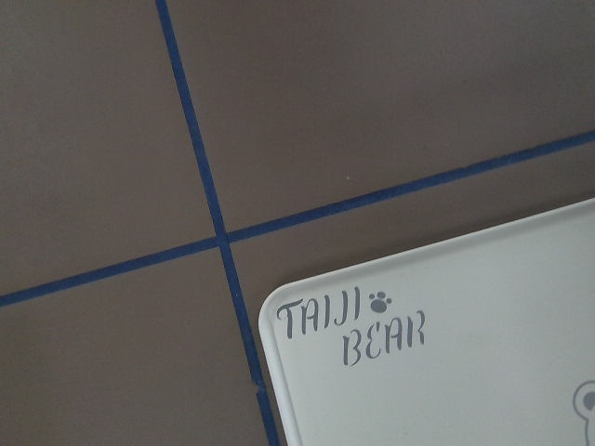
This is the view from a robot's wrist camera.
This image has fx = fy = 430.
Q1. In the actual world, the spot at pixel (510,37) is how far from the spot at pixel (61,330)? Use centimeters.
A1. Around 51.5 cm, point to point.

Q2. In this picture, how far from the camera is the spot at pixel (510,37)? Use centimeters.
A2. The camera is 42.4 cm from the spot at pixel (510,37).

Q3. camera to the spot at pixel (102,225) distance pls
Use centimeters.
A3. The depth is 41.1 cm.

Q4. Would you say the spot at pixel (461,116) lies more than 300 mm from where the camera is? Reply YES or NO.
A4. YES

